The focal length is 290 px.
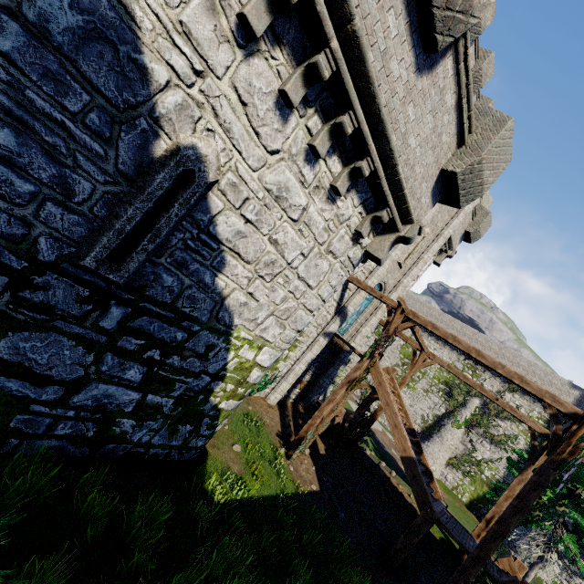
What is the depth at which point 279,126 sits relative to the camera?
15.8 feet

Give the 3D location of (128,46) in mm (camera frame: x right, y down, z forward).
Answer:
(-1867, -2803, 3328)

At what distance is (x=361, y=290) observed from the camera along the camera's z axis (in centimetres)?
1534

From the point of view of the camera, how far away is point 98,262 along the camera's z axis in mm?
4062

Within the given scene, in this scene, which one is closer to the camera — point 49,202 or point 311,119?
point 49,202

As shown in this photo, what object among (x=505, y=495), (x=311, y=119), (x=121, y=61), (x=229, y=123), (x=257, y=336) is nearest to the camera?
(x=121, y=61)

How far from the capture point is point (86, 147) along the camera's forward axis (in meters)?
3.53

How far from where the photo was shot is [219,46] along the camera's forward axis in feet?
12.6

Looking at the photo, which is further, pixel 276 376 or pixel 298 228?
pixel 276 376

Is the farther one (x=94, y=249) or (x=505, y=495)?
(x=505, y=495)

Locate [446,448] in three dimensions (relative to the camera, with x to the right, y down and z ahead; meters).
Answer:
(16.64, 16.83, 31.41)

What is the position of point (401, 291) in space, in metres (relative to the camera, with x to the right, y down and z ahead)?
(6.57, -0.03, 17.59)

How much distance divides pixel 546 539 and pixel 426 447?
20.4 meters

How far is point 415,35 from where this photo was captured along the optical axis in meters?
4.91

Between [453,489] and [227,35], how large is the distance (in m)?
39.7

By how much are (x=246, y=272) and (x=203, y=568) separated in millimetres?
5358

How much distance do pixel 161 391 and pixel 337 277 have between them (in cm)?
480

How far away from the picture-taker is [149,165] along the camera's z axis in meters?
3.99

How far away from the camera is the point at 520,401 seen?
3077 cm

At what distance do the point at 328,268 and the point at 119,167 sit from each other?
15.7 feet

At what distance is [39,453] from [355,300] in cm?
1305

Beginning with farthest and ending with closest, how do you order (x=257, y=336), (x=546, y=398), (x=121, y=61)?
(x=546, y=398) → (x=257, y=336) → (x=121, y=61)

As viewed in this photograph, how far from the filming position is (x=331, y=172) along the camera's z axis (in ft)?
19.3
